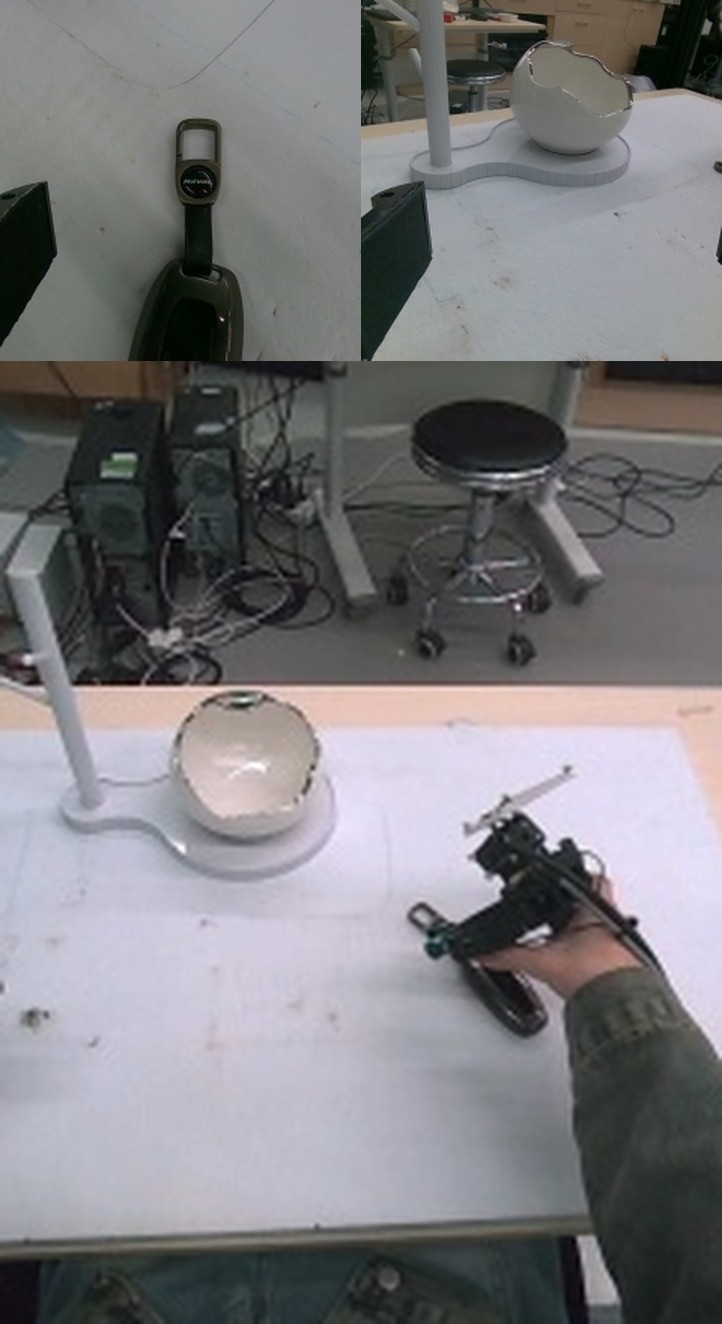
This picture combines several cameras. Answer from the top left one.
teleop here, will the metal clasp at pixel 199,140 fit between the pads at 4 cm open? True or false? true
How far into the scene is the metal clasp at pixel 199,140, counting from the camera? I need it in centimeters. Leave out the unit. 15.6
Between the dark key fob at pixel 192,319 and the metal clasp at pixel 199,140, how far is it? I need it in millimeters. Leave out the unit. 79
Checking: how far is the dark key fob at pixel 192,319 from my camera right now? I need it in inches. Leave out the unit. 4.7
